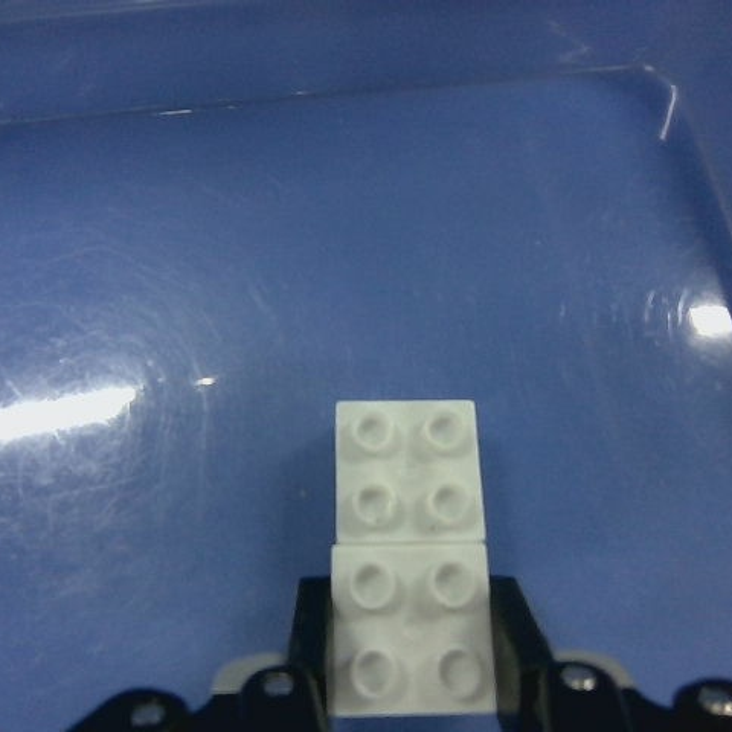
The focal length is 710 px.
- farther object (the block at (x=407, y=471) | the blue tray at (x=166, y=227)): blue tray
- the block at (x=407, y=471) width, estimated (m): 0.03
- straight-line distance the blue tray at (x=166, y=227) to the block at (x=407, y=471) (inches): 4
